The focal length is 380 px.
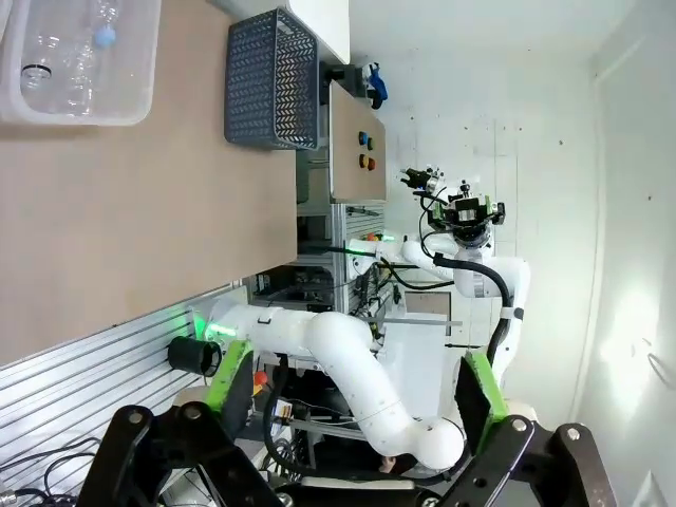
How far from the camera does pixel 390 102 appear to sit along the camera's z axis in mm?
4058

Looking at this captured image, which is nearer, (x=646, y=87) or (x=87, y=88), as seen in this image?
(x=87, y=88)

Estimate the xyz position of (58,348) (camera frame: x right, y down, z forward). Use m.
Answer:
(-0.485, 0.154, 0.528)

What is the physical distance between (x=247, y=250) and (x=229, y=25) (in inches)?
20.76

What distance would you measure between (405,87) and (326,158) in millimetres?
2463

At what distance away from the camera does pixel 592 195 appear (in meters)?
3.53

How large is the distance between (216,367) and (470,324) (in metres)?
3.57

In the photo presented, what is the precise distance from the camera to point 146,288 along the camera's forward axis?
58.0cm

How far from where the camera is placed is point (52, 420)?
497 mm

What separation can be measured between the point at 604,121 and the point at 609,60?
69.7 centimetres

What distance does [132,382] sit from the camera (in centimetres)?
69.9

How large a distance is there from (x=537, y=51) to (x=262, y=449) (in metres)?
4.29

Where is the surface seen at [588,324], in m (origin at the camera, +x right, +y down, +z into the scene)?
(2.909, 0.761, 3.738)

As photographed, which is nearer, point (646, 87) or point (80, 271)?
point (80, 271)

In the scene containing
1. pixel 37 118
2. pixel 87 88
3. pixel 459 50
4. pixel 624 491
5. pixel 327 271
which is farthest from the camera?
pixel 459 50

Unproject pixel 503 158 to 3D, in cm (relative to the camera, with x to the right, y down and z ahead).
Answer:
(178.4, -108.1, 378.1)

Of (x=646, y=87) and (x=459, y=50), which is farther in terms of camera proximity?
(x=459, y=50)

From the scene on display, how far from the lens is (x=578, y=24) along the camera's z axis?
258.1 centimetres

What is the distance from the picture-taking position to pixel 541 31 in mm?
2863

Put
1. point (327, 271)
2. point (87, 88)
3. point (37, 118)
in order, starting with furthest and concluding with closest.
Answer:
1. point (327, 271)
2. point (87, 88)
3. point (37, 118)

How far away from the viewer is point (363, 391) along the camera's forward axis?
0.80 m

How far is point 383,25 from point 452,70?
99.5 cm

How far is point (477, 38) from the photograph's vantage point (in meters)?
3.25
